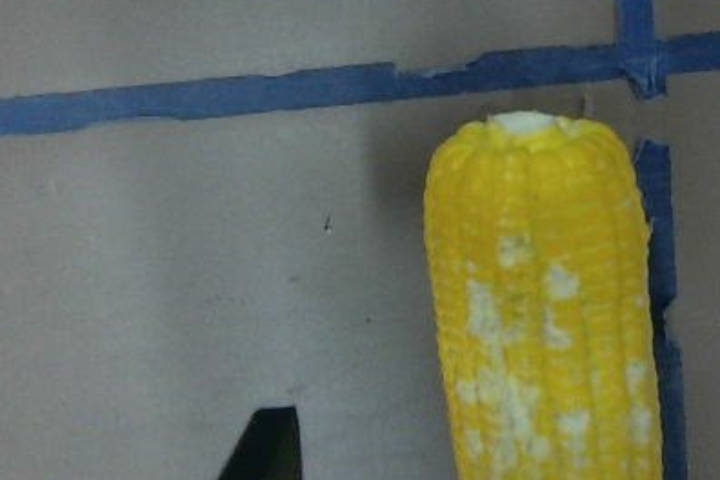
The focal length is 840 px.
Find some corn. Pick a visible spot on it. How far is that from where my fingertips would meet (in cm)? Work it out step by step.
Where the fingertips would meet: pixel (550, 425), depth ≈ 16.0 cm
Corn: pixel (535, 220), depth ≈ 16.9 cm
Ahead = object depth − fingertip depth = 16.9 − 16.0 = 0.9 cm
Right of the fingertips ≈ -0.2 cm
Down from the fingertips ≈ -3.8 cm
Straight-line distance = √(ahead² + right² + down²) = √(0.9² + (-0.2)² + (-3.8)²) = 3.9 cm
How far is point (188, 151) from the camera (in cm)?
21.7
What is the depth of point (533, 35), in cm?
21.1
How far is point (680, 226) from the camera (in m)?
0.220
